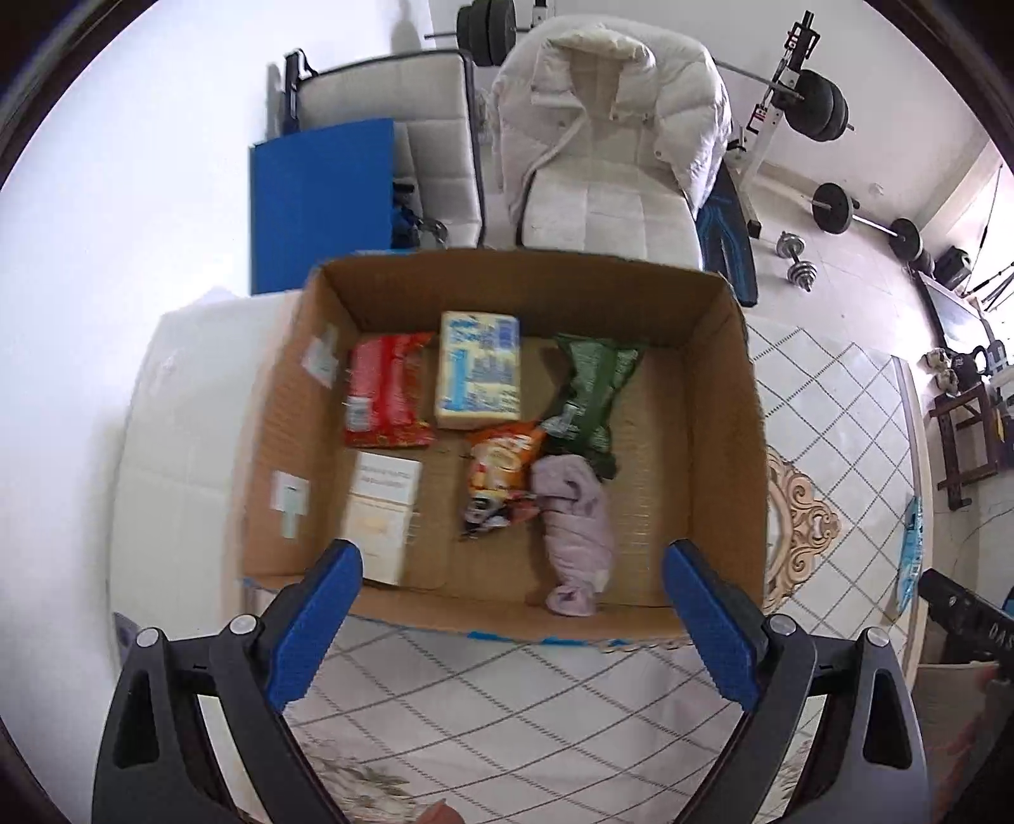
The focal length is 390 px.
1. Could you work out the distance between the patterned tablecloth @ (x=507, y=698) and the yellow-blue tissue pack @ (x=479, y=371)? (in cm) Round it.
27 cm.
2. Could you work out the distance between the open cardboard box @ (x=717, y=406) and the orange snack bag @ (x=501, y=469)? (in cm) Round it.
18 cm.
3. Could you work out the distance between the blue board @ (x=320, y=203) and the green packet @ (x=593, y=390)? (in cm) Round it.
66 cm.
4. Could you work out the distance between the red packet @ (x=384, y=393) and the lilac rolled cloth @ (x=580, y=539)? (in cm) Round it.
19 cm.
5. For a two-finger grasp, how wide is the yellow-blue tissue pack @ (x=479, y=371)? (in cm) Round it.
6 cm.
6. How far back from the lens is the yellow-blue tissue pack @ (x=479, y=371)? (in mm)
297 mm.
